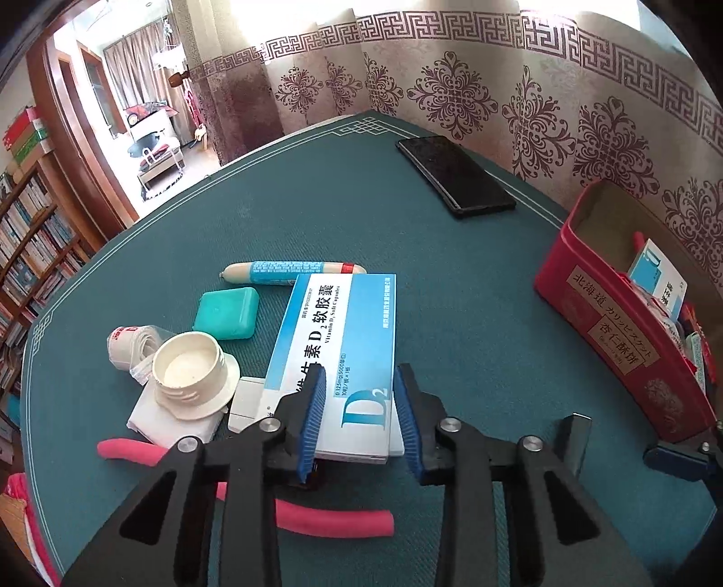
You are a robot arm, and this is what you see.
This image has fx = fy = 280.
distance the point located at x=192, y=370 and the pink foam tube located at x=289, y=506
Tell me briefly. They're about 101 mm apart.
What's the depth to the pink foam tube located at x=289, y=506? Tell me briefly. Around 106 mm.
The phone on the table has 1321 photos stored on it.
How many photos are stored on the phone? The phone has 1321 photos stored on it.
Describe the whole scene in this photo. A dark gripper reaches over a green tabletop toward a blue and white medicine box surrounded by small items, including a teal case, a bandage roll and a curved pink tube. A phone and a red box filled with odds and ends sit farther to the right. Behind the table are a patterned curtain, a bookshelf and a doorway into a bright room.
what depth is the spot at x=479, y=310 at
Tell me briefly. Its depth is about 184 mm.
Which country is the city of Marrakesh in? Morocco
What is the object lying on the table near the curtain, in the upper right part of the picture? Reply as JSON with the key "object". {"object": "black smartphone"}
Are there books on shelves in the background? Yes, on the left side.
